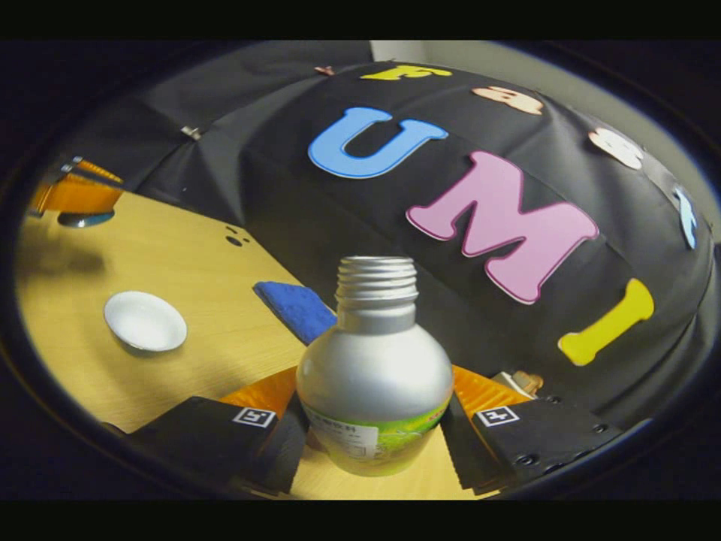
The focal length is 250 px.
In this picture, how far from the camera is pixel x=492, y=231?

The camera is 17.8 in from pixel x=492, y=231.

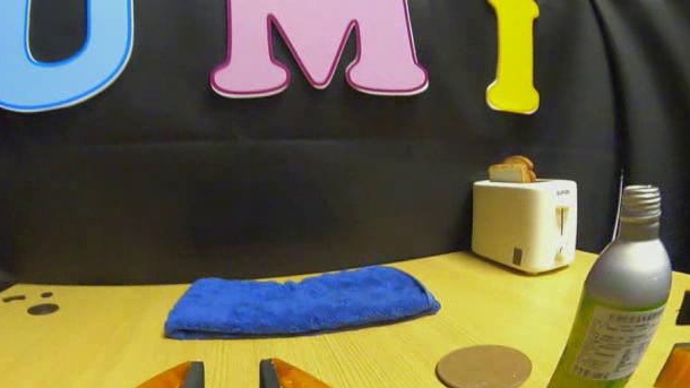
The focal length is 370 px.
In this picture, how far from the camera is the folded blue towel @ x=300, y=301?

The camera is 18.6 in from the folded blue towel @ x=300, y=301.

